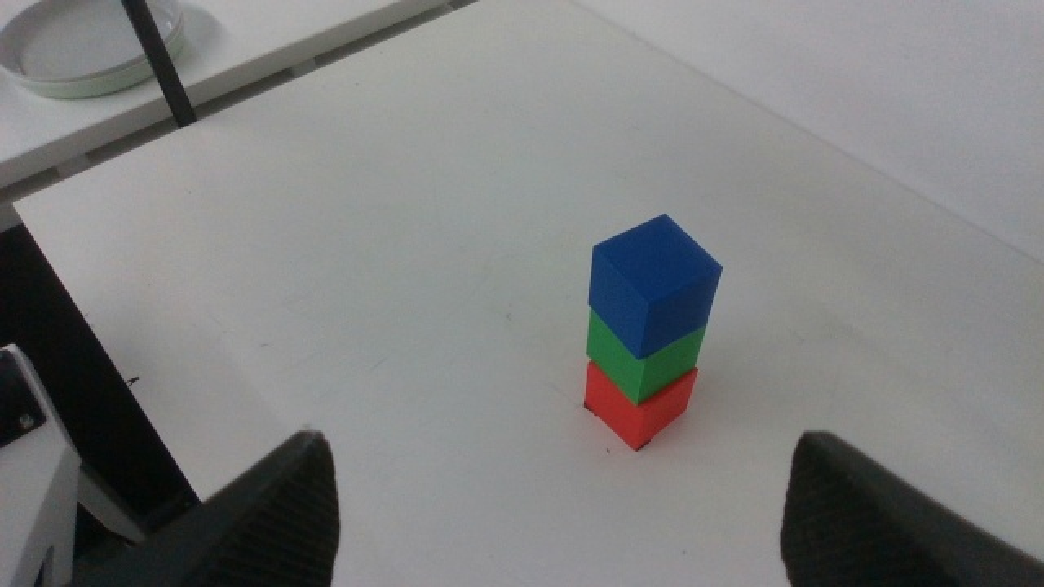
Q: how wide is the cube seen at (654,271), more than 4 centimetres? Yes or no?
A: yes
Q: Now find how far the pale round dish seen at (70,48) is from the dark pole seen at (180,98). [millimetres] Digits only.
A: 185
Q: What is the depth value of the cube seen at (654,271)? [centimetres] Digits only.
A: 38.0
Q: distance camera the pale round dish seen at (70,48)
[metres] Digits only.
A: 0.764
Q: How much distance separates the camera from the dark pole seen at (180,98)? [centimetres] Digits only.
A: 68.4
